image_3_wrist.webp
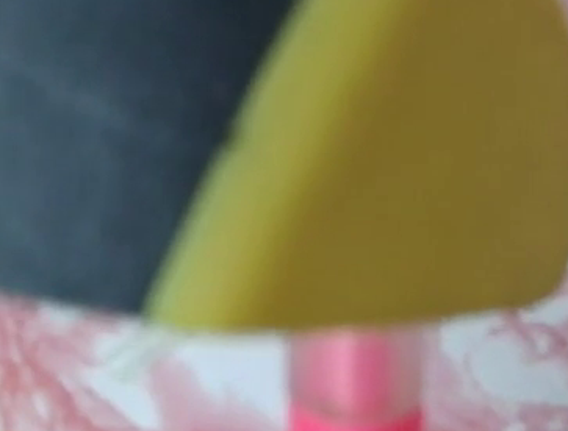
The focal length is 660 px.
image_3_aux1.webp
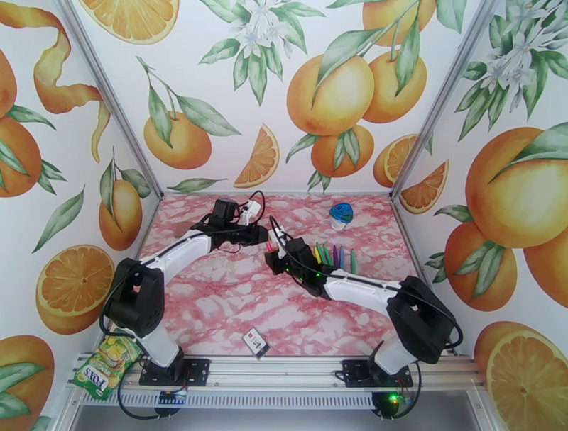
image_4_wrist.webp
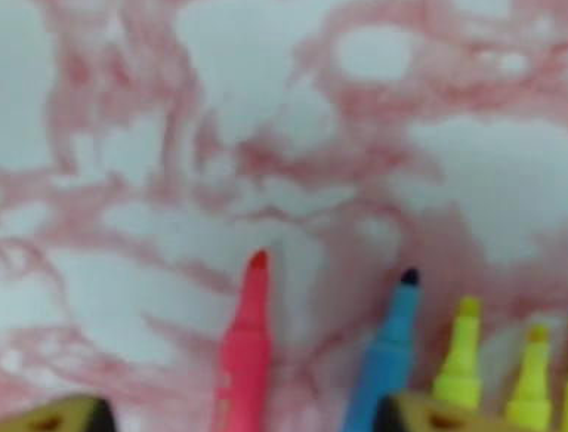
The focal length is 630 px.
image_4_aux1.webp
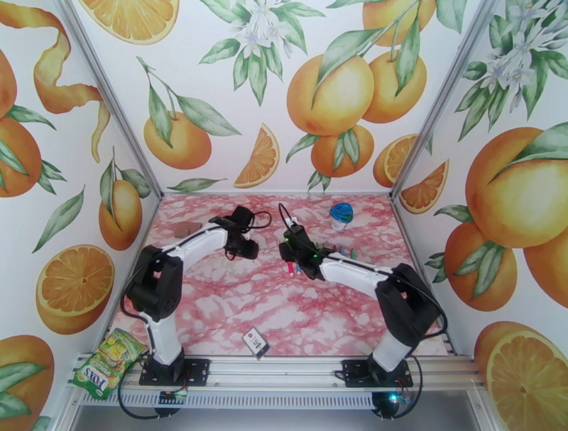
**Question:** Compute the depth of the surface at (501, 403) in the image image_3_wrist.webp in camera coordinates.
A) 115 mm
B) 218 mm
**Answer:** B) 218 mm

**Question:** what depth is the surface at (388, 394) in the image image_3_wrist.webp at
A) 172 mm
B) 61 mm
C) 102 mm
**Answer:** B) 61 mm

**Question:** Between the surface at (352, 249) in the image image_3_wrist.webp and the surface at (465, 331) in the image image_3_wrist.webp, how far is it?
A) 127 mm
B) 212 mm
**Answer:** B) 212 mm

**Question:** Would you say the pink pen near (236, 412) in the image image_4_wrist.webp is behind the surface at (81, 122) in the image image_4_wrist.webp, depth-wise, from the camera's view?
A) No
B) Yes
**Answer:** A) No

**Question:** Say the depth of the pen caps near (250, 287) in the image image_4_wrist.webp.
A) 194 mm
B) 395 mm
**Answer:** A) 194 mm

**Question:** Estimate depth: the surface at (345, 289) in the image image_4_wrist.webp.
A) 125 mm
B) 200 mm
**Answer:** B) 200 mm

